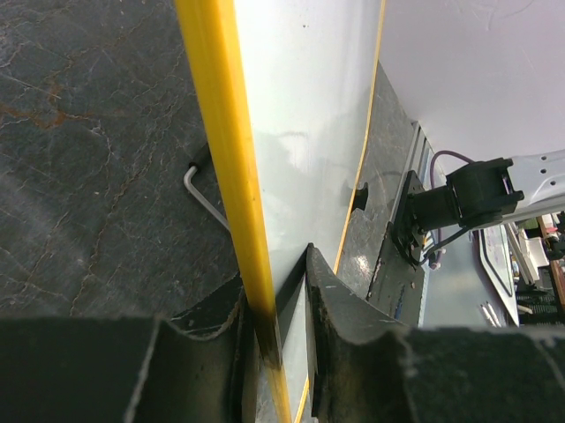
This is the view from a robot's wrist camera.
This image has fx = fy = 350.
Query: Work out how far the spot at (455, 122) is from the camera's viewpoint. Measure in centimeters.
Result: ~74.3cm
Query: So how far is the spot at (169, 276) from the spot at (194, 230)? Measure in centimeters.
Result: ~3.7cm
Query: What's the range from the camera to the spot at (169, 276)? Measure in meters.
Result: ~0.215m
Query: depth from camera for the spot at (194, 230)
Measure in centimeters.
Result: ~23.9cm
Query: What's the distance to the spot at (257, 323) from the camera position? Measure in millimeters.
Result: ~99mm
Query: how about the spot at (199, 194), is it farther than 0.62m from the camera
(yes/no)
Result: no
